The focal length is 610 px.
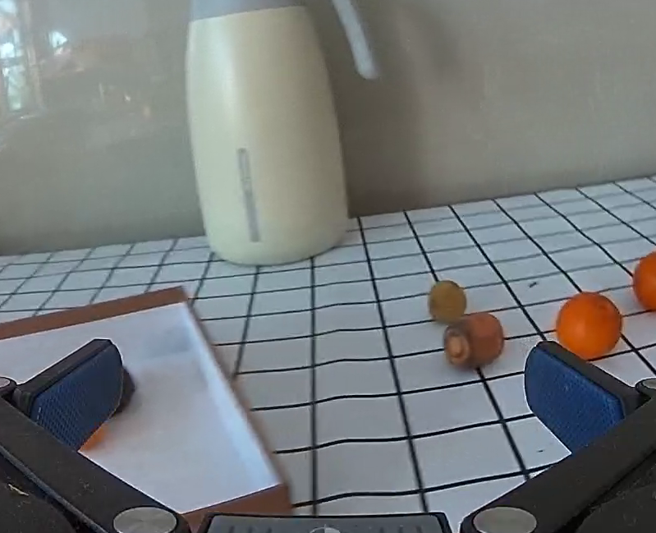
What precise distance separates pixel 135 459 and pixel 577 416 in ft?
0.826

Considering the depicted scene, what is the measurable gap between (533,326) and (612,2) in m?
0.441

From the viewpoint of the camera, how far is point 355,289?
483mm

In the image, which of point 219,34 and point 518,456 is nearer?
point 518,456

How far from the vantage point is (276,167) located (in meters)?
0.513

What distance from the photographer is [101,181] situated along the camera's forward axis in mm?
668

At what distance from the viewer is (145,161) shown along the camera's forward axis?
66.0 cm

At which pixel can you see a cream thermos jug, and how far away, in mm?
[263,116], 501 mm

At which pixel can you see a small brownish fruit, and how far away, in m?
[446,300], 0.400 m

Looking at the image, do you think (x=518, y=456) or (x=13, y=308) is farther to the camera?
(x=13, y=308)

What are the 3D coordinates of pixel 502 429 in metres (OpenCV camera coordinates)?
(0.087, 0.084, 0.296)

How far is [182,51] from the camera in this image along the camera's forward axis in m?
0.619

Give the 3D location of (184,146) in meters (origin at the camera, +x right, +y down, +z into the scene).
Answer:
(-0.158, -0.130, 0.655)

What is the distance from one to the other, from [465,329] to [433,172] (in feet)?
1.155

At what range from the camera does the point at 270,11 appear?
0.482 meters

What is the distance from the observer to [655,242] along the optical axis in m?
0.476

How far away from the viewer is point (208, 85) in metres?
0.503

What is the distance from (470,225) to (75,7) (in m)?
0.484

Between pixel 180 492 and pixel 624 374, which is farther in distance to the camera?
pixel 624 374
